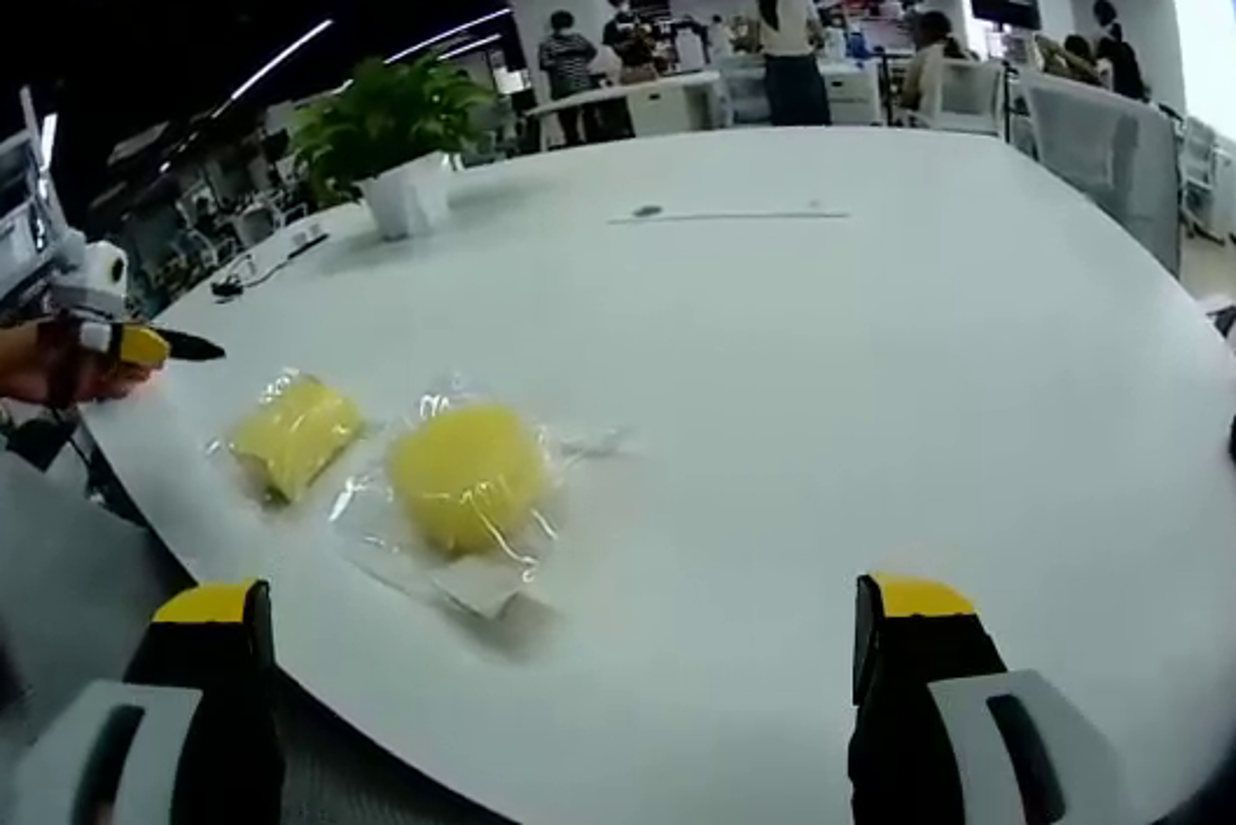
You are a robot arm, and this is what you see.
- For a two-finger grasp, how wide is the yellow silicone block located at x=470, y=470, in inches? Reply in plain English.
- The yellow silicone block located at x=470, y=470 has a width of 3.0 inches.
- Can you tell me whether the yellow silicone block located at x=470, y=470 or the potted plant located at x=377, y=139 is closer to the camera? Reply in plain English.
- Comparing the yellow silicone block located at x=470, y=470 and the potted plant located at x=377, y=139, the smaller distance from the camera belongs to the yellow silicone block.
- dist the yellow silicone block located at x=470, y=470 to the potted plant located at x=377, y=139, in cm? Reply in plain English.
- Measured point to point, the yellow silicone block located at x=470, y=470 and the potted plant located at x=377, y=139 are 67.7 centimeters apart.
